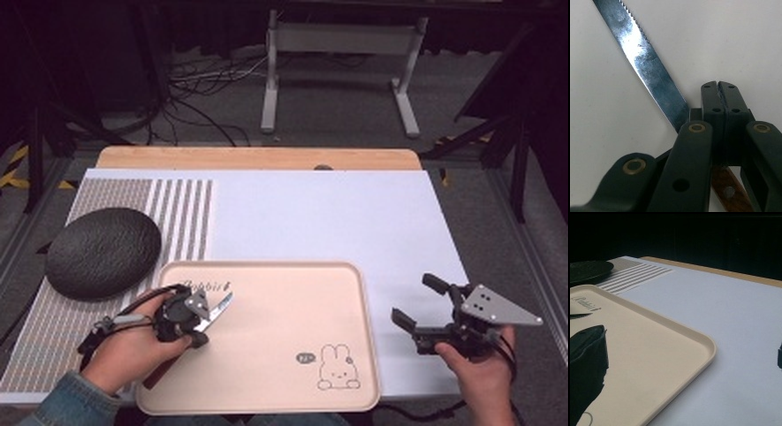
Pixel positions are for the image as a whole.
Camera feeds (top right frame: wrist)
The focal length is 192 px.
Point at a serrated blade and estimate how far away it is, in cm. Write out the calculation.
Position in the image: (640, 53)
Edge pixels: (632, 67), (656, 53)
Apparent size = sqrt((656 - 632)**2 + (67 - 53)**2) = 28 px
Real size ~ 1.6 cm
Depth = focal length * real size / apparent size = 192 * 1.6 / 28 = 11.0 cm
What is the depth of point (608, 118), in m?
0.109
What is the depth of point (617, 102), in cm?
10.9
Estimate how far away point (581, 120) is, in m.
0.107
